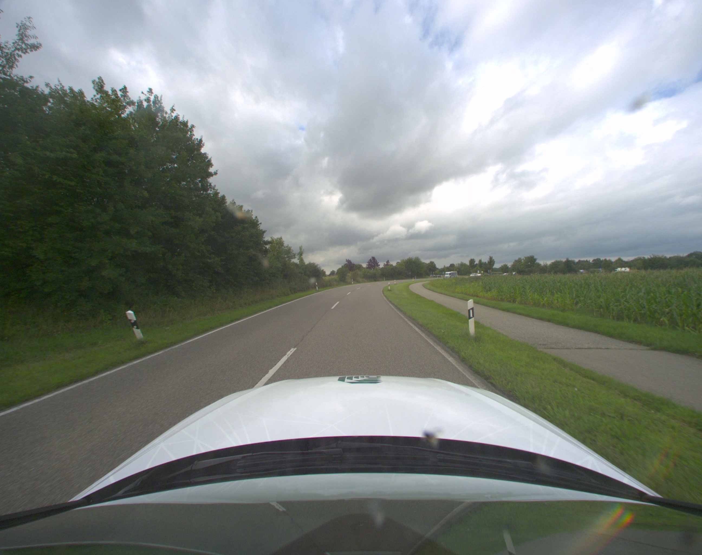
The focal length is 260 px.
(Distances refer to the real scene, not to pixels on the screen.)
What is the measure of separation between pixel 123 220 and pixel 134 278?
9.17 ft

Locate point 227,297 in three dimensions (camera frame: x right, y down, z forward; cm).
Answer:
(-868, 146, 1774)

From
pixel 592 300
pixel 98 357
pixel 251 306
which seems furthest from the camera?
pixel 251 306

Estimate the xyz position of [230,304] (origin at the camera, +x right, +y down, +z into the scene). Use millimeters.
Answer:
(-7105, 1589, 14924)

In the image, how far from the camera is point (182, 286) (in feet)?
47.5

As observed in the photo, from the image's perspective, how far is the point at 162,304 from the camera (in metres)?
13.0

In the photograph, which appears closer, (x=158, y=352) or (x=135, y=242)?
(x=158, y=352)

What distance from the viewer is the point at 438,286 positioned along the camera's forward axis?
36846mm

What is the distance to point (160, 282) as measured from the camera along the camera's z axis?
47.8ft

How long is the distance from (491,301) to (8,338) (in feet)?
68.8

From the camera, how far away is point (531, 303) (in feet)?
46.9

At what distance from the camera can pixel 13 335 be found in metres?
7.73

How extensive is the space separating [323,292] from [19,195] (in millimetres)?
22831

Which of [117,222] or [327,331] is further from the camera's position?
[117,222]

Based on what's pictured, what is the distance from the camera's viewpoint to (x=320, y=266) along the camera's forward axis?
131ft

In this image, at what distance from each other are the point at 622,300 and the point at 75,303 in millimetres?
19522

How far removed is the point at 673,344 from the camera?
6.27 m

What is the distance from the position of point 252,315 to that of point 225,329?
3289mm

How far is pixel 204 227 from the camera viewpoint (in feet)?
45.6

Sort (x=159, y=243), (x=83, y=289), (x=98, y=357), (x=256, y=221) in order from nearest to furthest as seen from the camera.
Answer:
(x=98, y=357) < (x=83, y=289) < (x=159, y=243) < (x=256, y=221)

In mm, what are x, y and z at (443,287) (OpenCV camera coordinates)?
(10866, 1442, 32578)

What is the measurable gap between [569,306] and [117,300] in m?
21.0

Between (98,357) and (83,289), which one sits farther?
(83,289)
